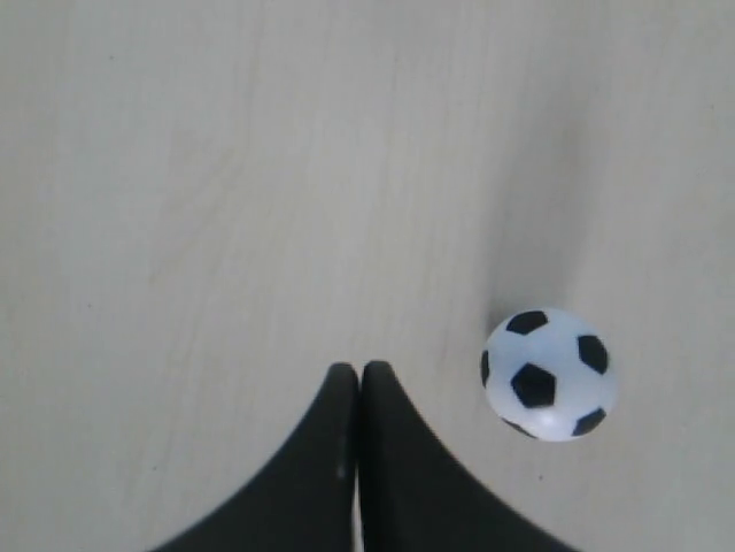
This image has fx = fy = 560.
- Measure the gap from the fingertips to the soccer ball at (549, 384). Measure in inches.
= 2
